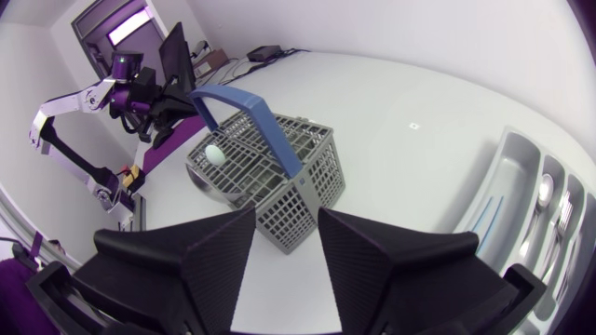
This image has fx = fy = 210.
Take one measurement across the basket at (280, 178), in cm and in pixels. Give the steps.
Real size: about 14.5 cm
Opposite edges: (220, 199), (290, 117)
Size in pixels = sqrt((290 - 220)^2 + (199 - 117)^2) = 108 px
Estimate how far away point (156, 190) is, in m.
0.56
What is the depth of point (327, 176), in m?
0.27
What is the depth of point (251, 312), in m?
0.23
